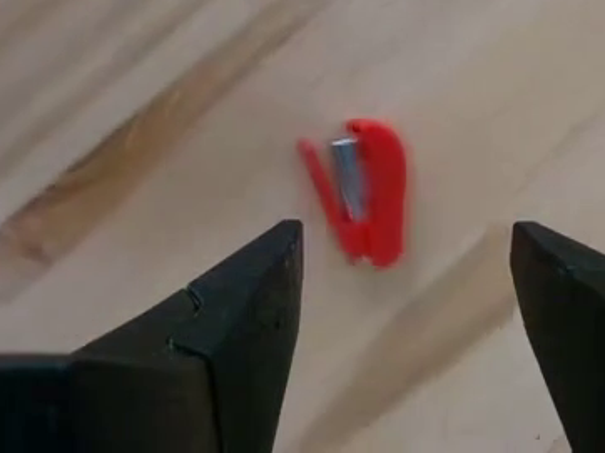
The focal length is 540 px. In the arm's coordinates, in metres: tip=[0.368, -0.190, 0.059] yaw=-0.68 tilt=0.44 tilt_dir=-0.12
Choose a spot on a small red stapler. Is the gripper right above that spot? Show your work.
Small red stapler: pixel (361, 194)
Where the gripper would land: (349, 217)
Gap right in the image ≈ 0.003 m
Gap up in the image ≈ 0.006 m
Image right, in the arm's axes = (cos(yaw), sin(yaw)) = (cos(-0.68), sin(-0.68)) = (0.778, -0.629)
Image up, in the arm's axes = (-sin(yaw), cos(yaw)) = (0.629, 0.778)
Move = gap right × image right + gap up × image up = 0.003 × (0.778, -0.629) + 0.006 × (0.629, 0.778) = (0.006, 0.003) m
New position = tip + move = (0.368, -0.190) + (0.006, 0.003) = (0.374, -0.187) m
Distance to move = √(0.006² + 0.003²) = 0.007 m
Lined up (within 0.02 m)? 0.007 < 0.02, so yes
